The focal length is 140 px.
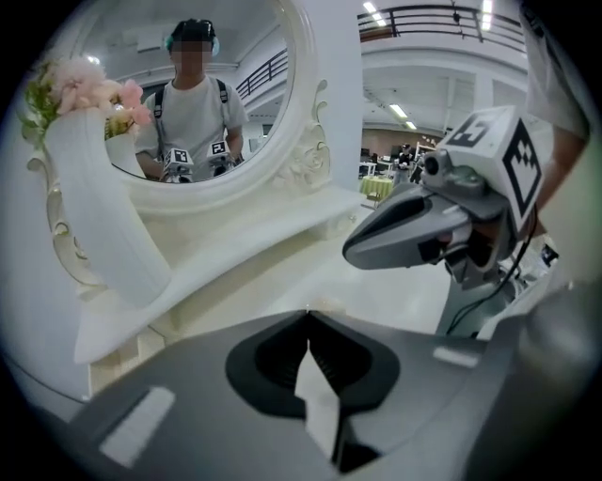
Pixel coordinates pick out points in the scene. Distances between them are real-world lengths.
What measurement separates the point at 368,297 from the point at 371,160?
568.3 centimetres

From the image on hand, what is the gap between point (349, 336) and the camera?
0.216 ft

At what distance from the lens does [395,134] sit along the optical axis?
12.658ft

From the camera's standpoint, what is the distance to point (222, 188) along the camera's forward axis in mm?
228

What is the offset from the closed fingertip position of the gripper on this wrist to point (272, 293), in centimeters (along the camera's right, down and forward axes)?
(-6.8, 4.7, 14.2)

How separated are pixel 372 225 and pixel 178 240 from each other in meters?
0.309

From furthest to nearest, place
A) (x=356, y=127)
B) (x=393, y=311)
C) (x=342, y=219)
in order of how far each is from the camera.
(x=356, y=127)
(x=342, y=219)
(x=393, y=311)

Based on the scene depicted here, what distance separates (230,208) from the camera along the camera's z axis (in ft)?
0.860

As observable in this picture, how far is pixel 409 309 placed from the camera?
20.4cm

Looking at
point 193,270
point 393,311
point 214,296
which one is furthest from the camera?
point 214,296

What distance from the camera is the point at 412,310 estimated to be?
202 mm

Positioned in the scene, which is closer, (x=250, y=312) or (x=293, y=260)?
(x=250, y=312)

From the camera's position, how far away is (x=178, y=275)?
0.165 metres

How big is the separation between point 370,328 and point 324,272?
22.1cm

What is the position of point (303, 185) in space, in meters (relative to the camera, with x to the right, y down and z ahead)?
(-0.002, -0.154, 0.379)

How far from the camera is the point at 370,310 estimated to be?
214mm

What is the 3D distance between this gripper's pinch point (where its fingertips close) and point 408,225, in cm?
9.9

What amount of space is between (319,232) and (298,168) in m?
0.179

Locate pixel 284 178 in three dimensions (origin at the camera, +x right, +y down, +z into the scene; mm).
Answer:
(-48, -153, 328)

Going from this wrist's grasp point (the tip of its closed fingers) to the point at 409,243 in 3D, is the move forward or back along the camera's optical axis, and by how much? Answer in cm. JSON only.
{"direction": "back", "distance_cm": 2.1}

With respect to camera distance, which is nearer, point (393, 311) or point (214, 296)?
point (393, 311)

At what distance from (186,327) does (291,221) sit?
0.284 m

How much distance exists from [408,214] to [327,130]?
15.34 inches

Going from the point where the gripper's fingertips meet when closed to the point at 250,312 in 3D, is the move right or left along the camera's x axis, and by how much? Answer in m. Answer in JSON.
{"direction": "left", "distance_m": 0.100}

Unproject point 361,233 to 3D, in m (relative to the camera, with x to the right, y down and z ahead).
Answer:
(0.054, -0.006, 0.128)

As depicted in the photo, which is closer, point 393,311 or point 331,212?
point 393,311

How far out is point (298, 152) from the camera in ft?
1.046
